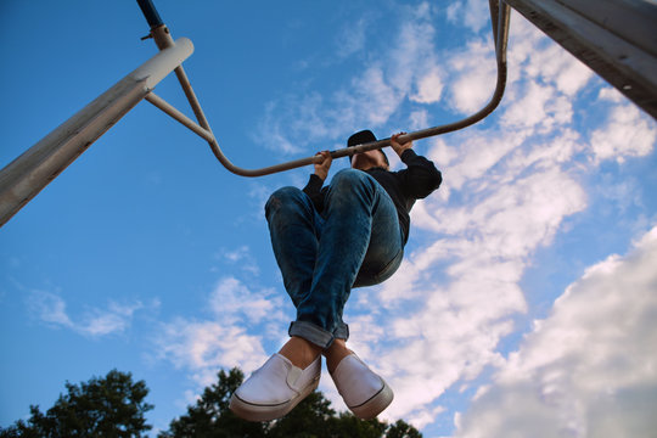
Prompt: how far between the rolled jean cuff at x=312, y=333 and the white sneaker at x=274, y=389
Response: 0.163 m

